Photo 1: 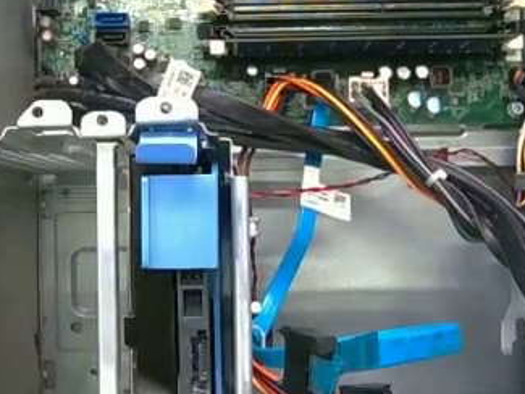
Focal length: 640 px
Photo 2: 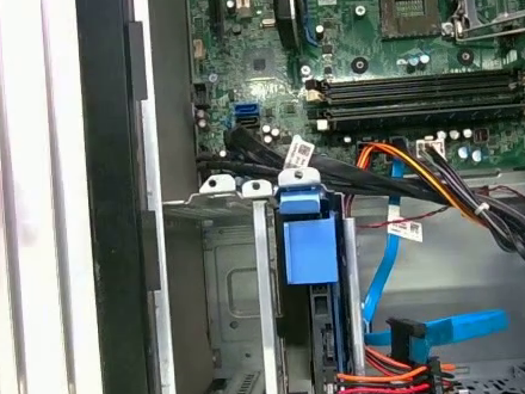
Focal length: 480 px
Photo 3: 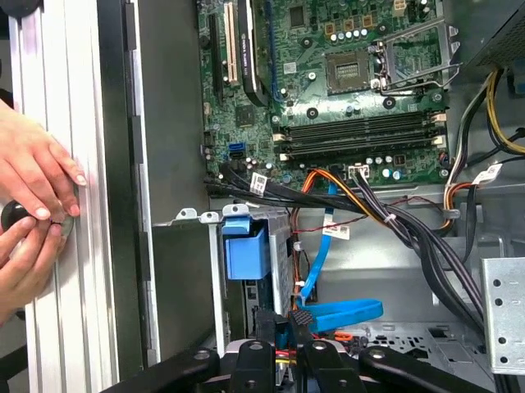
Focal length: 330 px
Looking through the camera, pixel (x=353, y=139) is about 32 centimetres away.
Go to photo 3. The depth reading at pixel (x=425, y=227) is 26 centimetres.
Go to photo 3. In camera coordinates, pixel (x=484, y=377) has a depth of 24 centimetres.
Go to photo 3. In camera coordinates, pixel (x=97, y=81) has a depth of 42 centimetres.
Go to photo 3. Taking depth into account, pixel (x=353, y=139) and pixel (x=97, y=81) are 34 centimetres apart.
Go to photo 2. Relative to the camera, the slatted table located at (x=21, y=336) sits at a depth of 38 centimetres.
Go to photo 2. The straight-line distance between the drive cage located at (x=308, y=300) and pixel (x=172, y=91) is 16 centimetres.
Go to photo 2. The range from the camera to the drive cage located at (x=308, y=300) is 20 centimetres.
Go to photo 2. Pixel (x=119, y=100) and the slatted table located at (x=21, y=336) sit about 27 centimetres from each other.
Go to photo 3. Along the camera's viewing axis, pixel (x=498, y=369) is 17 centimetres out.
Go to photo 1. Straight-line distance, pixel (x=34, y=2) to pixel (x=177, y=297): 19 centimetres.
